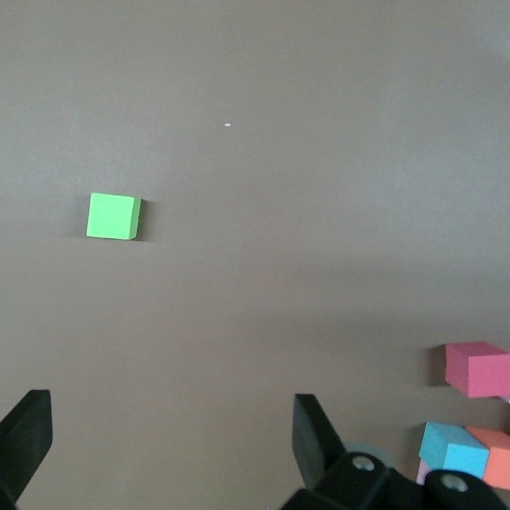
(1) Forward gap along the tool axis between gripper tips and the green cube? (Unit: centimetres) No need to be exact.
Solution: The green cube: 41cm.
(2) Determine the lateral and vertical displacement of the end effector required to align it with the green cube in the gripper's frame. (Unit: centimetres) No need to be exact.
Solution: Correction is 11cm to the left and 9cm up.
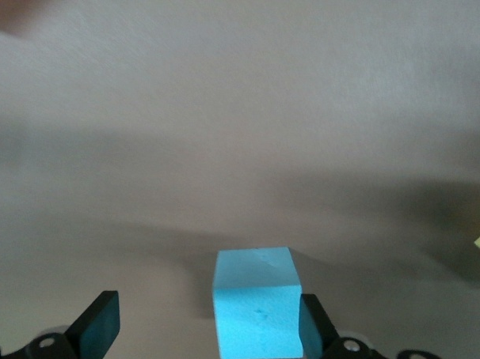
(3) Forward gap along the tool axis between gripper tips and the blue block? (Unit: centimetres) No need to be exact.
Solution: The blue block: 4cm.
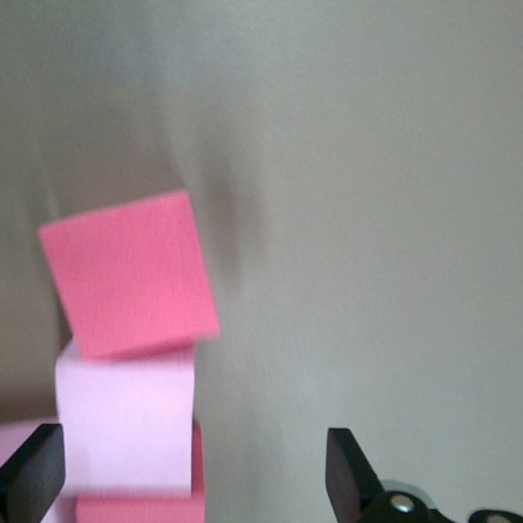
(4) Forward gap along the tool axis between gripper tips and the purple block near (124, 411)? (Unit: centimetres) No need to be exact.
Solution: The purple block near (124, 411): 2cm.
